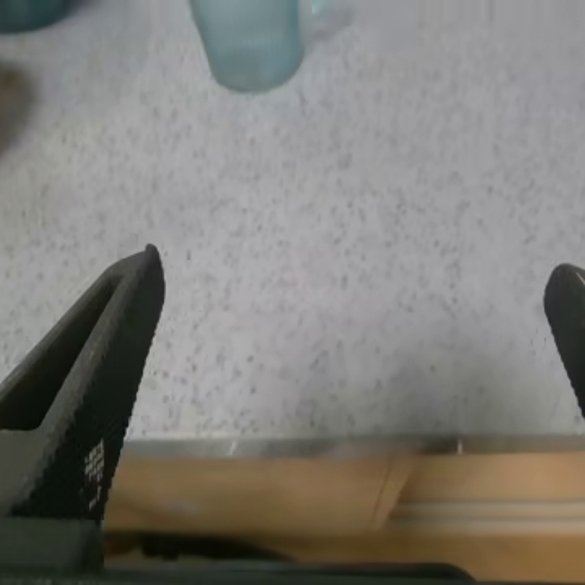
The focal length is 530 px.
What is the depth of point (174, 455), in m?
0.268
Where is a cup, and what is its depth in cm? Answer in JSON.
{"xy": [251, 39], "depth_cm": 36.5}
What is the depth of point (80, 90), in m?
0.421
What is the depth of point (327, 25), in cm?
43.9
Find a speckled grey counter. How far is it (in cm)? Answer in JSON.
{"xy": [444, 244], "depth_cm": 32.0}
